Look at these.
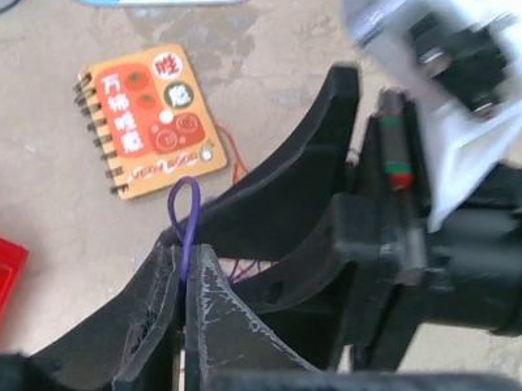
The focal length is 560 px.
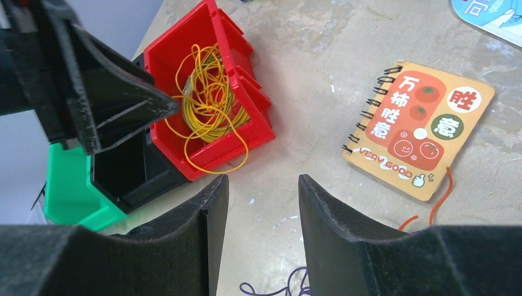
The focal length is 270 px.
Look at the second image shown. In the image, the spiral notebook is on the right.
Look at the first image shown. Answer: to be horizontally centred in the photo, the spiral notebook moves right.
